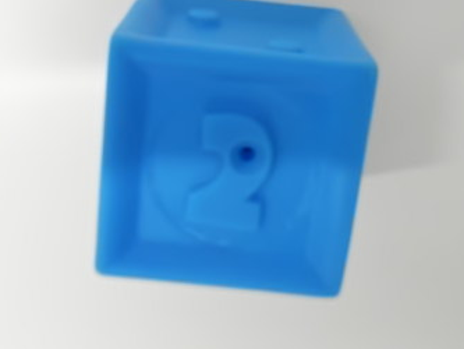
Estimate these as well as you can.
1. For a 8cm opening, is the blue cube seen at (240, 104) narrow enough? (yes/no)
yes
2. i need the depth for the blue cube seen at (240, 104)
143mm
